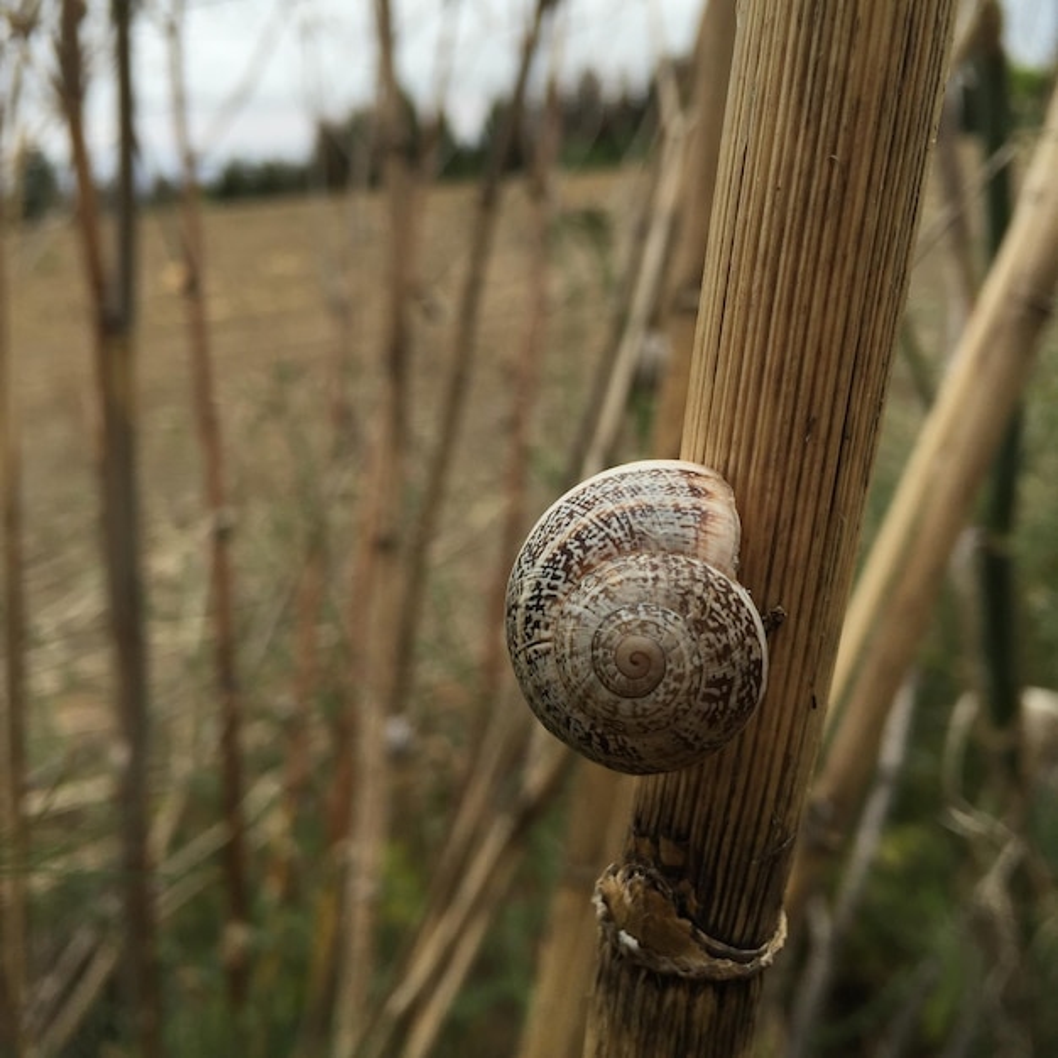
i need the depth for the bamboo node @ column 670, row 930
14 centimetres
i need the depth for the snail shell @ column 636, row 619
16 centimetres
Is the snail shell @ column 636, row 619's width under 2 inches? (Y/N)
Y
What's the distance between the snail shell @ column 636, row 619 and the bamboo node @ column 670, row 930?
3 centimetres
